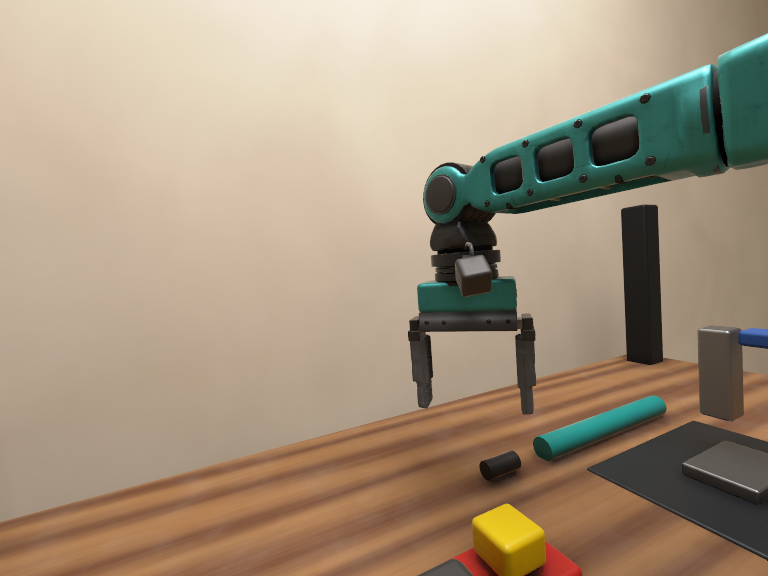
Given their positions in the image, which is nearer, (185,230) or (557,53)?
(185,230)

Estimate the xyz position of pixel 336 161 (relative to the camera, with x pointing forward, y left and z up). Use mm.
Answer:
(650, 85, 225)

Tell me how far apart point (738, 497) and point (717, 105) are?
1.163 feet

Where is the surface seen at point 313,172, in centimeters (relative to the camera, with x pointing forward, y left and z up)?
(63.3, 12.2, 20.0)

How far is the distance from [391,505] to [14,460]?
0.495 metres

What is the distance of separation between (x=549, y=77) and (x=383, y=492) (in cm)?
95.5

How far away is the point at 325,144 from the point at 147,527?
1.896ft

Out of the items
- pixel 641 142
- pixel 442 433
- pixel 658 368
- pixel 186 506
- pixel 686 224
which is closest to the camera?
pixel 641 142

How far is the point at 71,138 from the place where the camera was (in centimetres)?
49.1

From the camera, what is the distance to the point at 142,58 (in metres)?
0.524

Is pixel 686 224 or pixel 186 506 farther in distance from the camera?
pixel 686 224

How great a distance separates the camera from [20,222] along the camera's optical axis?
0.470 metres

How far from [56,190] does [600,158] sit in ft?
2.070

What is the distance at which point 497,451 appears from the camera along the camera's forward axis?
456mm

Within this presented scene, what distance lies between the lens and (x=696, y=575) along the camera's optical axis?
264mm

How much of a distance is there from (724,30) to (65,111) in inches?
72.18

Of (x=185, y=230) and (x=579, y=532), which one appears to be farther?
(x=185, y=230)

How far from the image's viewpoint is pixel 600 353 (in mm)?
969

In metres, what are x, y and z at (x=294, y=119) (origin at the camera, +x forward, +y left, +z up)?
(0.617, 0.151, 0.285)

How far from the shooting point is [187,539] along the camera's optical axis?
34.0 cm

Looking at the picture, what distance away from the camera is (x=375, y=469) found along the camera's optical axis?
0.436 meters

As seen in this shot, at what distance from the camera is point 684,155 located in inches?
8.46

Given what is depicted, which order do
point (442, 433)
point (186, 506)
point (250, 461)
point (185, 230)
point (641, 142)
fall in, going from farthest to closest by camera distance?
point (185, 230)
point (442, 433)
point (250, 461)
point (186, 506)
point (641, 142)
